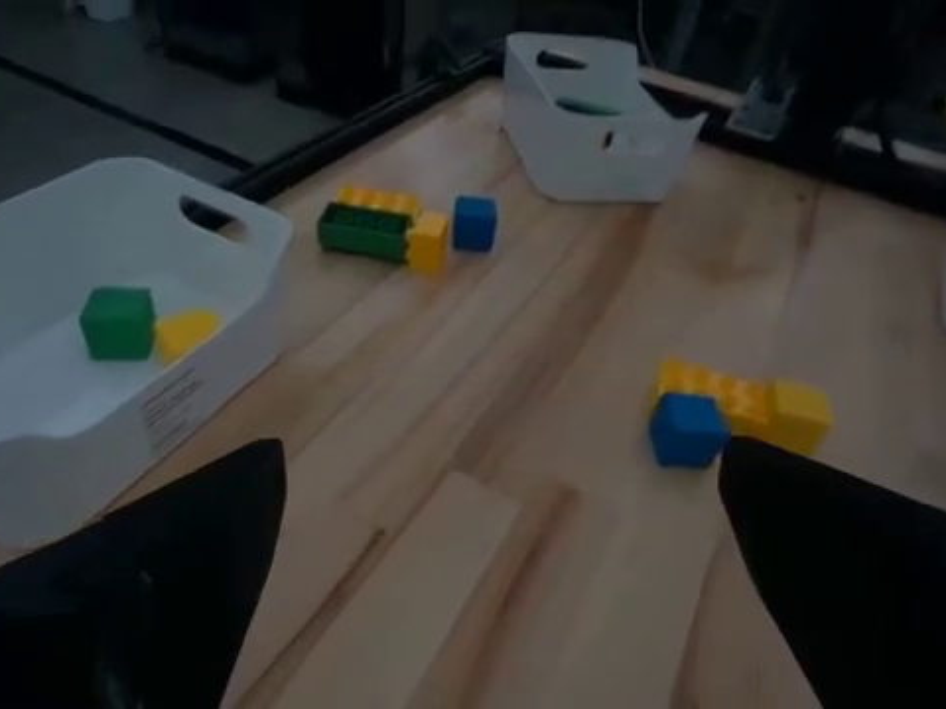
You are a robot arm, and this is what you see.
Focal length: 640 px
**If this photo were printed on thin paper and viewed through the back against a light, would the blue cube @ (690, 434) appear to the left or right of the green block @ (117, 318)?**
left

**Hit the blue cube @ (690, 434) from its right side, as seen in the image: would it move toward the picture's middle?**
yes

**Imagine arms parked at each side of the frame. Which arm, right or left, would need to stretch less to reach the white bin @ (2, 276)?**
left

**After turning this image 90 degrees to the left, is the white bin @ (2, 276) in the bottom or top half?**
bottom

